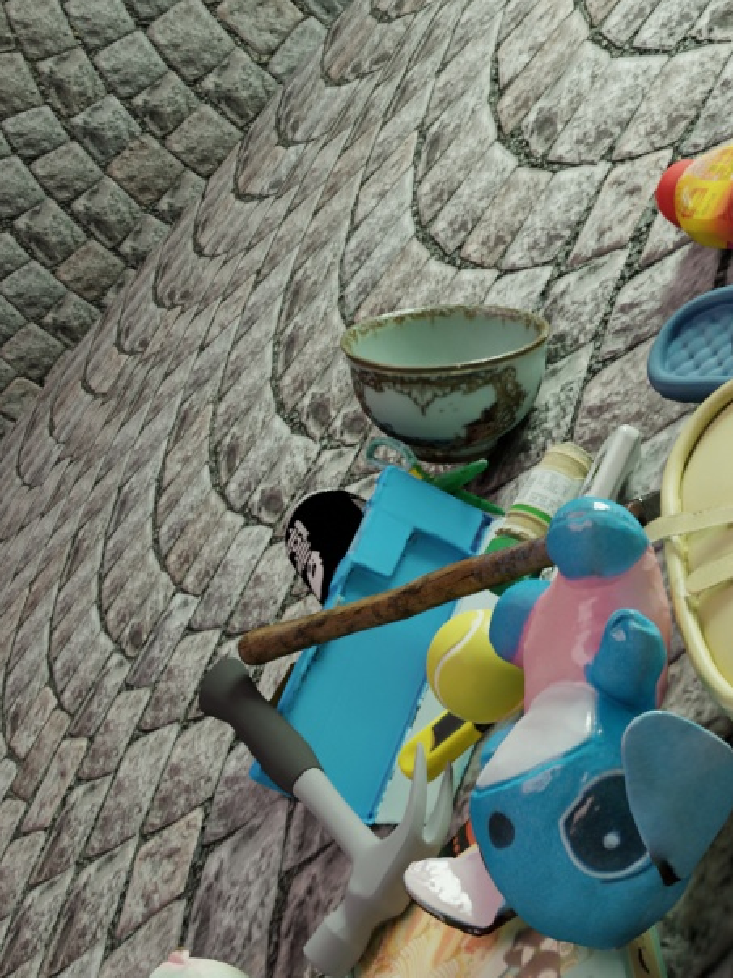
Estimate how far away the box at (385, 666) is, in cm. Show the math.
Opposite edges: (458, 498), (338, 791)
Real span across the line of sight ≈ 21.3 cm
Span in the image = sqrt((458 - 338)^2 + (791 - 498)^2) = 317 px
Focal length ≈ 1480 px
Depth = focal length * real span / span in the image = 1480 * 21.3 / 317 = 99.4 cm
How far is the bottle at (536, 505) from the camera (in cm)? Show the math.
Opposite edges: (574, 443), (481, 555)
Real span across the line of sight ≈ 9.5 cm
Span in the image = sqrt((574 - 481)^2 + (555 - 443)^2) = 146 px
Depth = focal length * real span / span in the image = 1480 * 9.5 / 146 = 96.3 cm
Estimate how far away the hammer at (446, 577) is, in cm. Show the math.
Opposite edges: (238, 657), (659, 510)
Real span across the line of sight ≈ 27.2 cm
Span in the image = sqrt((659 - 238)^2 + (657 - 510)^2) = 446 px
Depth = focal length * real span / span in the image = 1480 * 27.2 / 446 = 90.3 cm
